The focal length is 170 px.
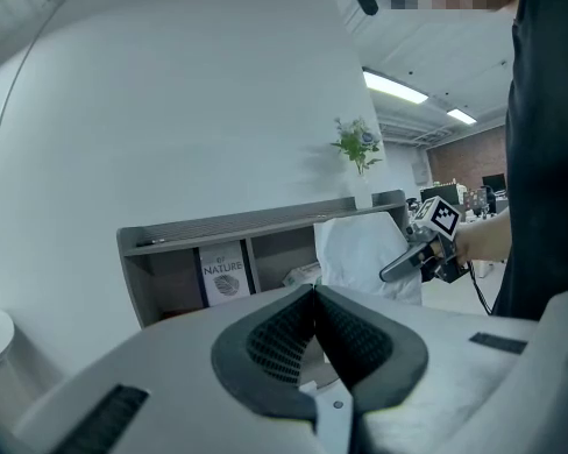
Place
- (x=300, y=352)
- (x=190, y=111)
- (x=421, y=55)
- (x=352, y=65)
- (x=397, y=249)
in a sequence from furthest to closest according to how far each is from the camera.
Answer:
(x=421, y=55)
(x=352, y=65)
(x=190, y=111)
(x=397, y=249)
(x=300, y=352)

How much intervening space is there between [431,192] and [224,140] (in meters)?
2.83

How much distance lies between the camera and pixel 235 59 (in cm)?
49.9

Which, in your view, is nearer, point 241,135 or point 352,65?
point 241,135

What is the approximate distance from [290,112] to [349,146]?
0.854 ft

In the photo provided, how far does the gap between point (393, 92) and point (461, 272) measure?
2.11 metres

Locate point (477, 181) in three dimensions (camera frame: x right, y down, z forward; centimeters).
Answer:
(467.6, -95.4, 265.8)

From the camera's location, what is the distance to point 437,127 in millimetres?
2780

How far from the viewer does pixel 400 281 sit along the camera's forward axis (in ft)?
0.96

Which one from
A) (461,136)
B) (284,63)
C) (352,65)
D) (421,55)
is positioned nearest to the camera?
(284,63)

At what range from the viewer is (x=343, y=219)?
1.115 feet

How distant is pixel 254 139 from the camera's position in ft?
1.77

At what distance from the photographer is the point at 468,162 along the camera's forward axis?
2.75 metres

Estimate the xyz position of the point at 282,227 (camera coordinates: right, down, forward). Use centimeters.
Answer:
(-0.5, 0.2, 45.3)

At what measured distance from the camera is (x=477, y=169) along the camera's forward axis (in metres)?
2.58

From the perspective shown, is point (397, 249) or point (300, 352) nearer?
point (300, 352)

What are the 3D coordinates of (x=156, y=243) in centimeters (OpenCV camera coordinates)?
(-35.1, 5.5, 45.2)

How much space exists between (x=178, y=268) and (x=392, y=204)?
74.2cm

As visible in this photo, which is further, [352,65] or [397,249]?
[352,65]

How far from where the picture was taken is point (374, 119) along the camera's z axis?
2.187ft

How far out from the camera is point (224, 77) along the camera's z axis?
0.50 meters

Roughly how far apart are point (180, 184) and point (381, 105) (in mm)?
3204

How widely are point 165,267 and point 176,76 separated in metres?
0.64
